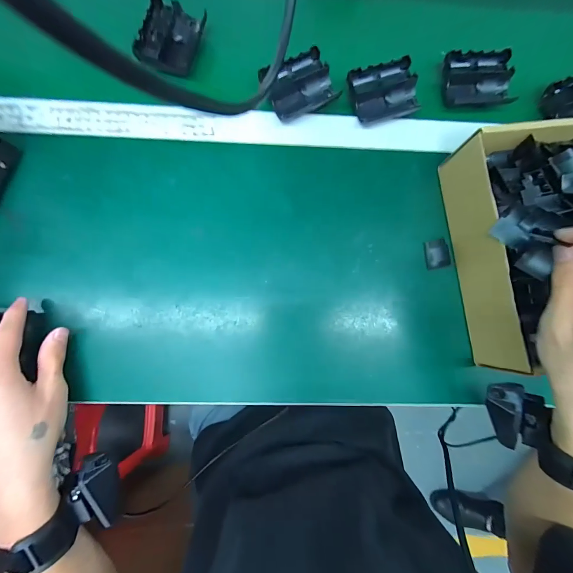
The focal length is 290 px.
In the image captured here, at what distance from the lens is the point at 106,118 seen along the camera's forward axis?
1.122 ft

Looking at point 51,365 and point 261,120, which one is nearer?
point 51,365

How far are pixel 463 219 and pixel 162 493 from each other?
80.3cm

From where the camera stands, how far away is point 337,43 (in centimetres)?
61.7

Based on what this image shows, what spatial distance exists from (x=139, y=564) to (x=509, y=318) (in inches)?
30.18

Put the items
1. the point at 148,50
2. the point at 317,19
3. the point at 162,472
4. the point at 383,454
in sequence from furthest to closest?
the point at 162,472 → the point at 317,19 → the point at 383,454 → the point at 148,50

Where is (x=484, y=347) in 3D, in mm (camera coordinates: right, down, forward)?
(207, 64, 309)

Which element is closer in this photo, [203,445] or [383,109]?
[383,109]

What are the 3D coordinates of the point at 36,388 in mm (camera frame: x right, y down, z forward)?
(-223, 91, 259)

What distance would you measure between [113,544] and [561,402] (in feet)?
2.43

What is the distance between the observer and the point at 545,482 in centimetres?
25.5

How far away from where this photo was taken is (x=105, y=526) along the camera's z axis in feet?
0.93

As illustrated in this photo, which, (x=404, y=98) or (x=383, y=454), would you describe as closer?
(x=404, y=98)

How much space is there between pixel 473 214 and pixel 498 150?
3.16 inches

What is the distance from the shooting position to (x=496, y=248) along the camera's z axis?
279 mm

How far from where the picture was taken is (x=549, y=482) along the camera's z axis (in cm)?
25.2

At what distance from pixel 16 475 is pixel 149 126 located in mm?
358

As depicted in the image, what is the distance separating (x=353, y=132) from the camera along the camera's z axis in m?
0.36

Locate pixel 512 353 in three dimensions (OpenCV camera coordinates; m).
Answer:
(0.208, 0.062, 0.272)

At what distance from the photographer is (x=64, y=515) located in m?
0.25

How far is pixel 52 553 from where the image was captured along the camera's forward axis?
9.35 inches

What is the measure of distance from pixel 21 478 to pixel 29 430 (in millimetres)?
34

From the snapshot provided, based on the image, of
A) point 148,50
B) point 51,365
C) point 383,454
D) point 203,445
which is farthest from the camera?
point 203,445
